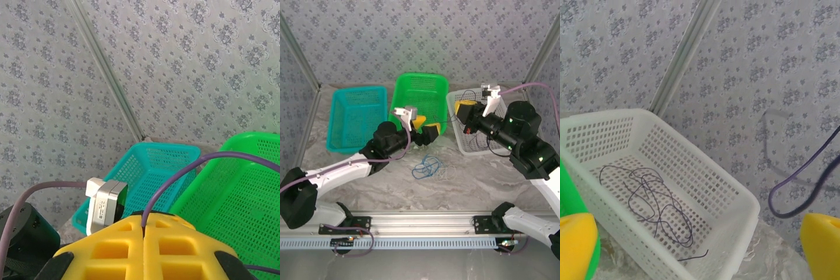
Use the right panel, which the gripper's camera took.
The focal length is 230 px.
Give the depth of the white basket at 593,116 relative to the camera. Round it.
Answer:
roughly 0.41 m
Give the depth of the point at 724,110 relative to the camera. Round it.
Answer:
roughly 0.72 m
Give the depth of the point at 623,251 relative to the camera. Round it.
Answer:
roughly 0.36 m
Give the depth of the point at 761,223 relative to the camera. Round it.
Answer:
roughly 0.60 m
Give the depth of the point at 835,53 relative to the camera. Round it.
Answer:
roughly 0.55 m
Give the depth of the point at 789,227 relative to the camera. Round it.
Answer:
roughly 0.66 m
